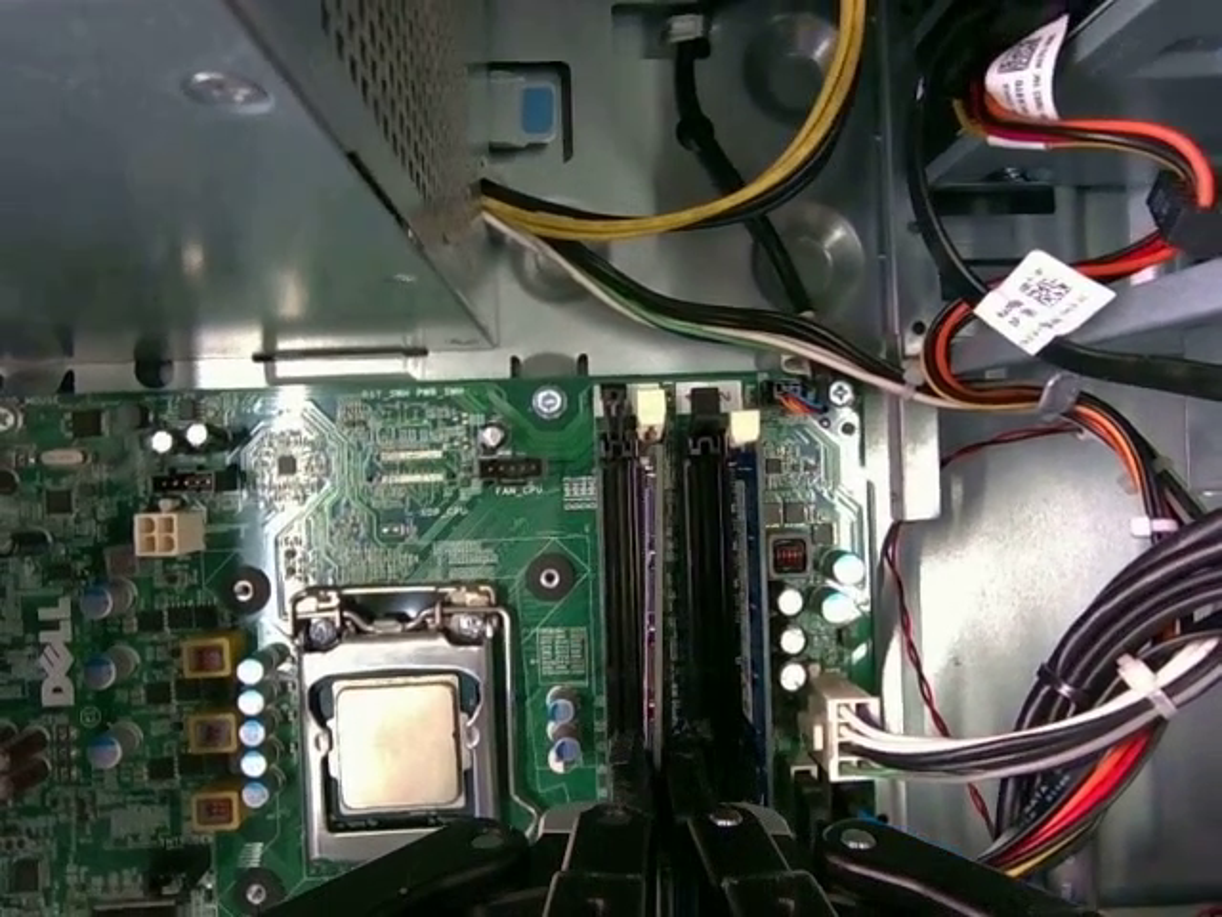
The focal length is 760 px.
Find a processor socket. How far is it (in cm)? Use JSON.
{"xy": [398, 734], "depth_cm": 18.1}
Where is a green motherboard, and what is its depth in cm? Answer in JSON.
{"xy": [382, 478], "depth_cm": 18.6}
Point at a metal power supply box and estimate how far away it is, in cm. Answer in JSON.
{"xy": [189, 174], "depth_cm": 7.5}
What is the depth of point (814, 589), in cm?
18.6
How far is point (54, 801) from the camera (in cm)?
18.3
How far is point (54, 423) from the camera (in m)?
0.18
